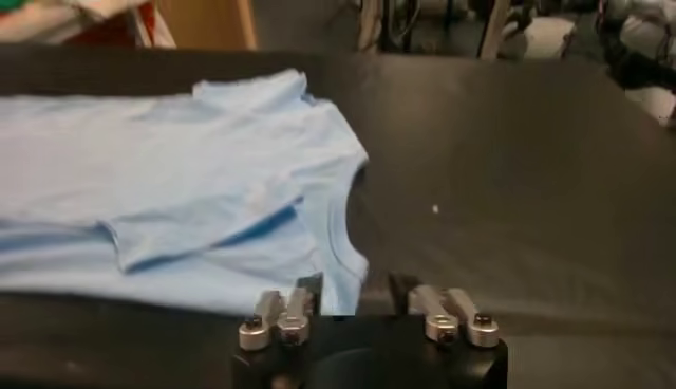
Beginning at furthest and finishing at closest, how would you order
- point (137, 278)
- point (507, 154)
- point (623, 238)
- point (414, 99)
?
point (414, 99)
point (507, 154)
point (623, 238)
point (137, 278)

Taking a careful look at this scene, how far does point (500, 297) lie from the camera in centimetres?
27.7

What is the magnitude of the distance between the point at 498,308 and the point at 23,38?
106.3 cm

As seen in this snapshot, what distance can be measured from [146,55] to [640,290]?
778 mm

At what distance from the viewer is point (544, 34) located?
239.5 centimetres

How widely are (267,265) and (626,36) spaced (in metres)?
1.843

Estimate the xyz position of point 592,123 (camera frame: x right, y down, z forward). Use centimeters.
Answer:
(33.7, -10.3, 46.0)

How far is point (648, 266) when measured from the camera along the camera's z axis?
296 millimetres

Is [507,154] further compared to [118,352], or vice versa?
[507,154]

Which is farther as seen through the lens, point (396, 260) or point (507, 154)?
point (507, 154)

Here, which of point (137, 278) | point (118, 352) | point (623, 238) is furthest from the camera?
point (623, 238)

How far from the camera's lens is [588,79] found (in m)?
0.550

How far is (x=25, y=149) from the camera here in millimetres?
421

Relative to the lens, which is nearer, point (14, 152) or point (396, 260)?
point (396, 260)

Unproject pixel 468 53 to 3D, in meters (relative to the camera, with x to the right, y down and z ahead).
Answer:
(1.001, -1.143, 2.697)

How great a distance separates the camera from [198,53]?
643 mm

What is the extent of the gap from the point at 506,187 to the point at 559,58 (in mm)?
2731

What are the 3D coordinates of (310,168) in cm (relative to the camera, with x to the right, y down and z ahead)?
(-3.3, -3.4, 37.9)

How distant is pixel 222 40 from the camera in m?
1.934

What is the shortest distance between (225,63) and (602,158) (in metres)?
0.579

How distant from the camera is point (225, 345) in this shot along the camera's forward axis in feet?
0.826

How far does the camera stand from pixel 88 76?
1.901 ft

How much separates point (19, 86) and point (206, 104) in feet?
1.141
